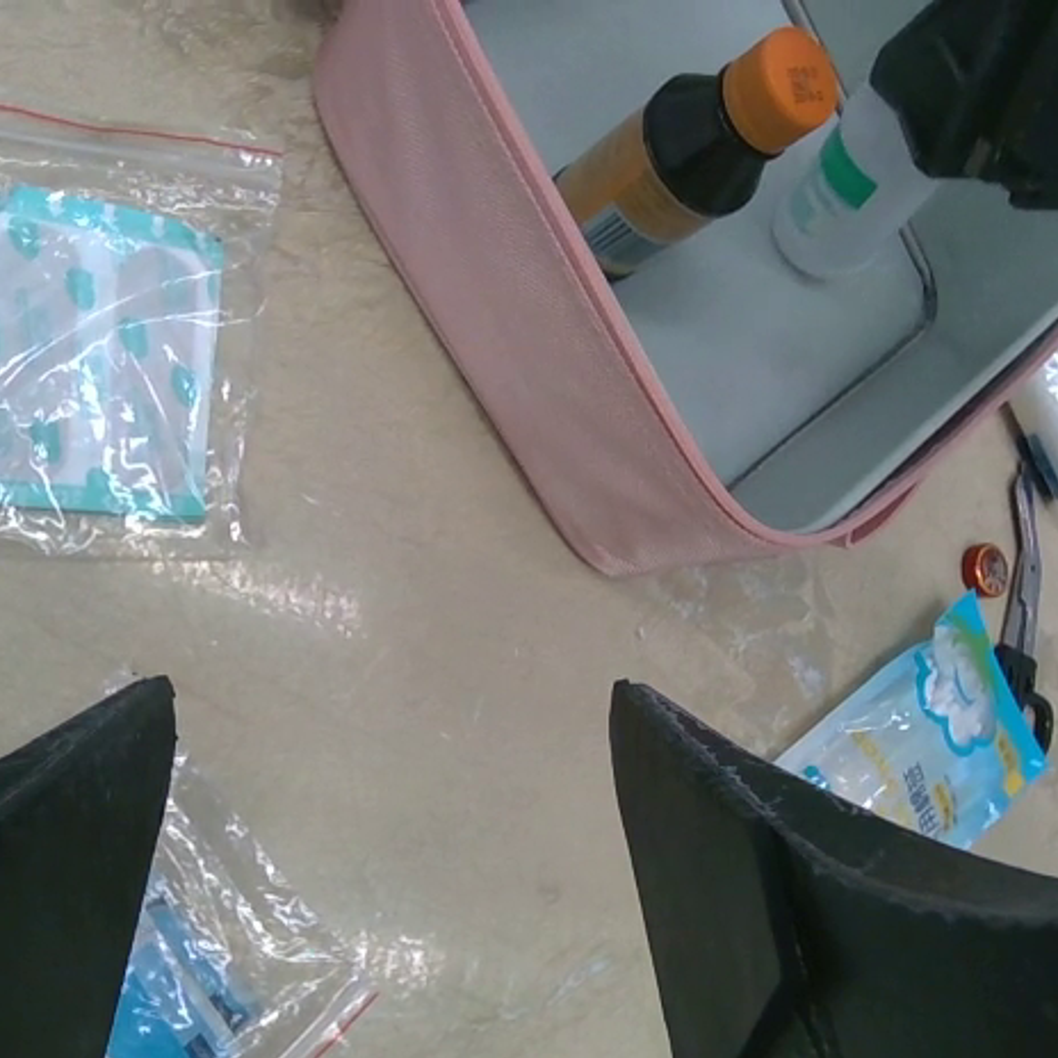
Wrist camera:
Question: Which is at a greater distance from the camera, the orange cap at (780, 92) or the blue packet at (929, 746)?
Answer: The blue packet.

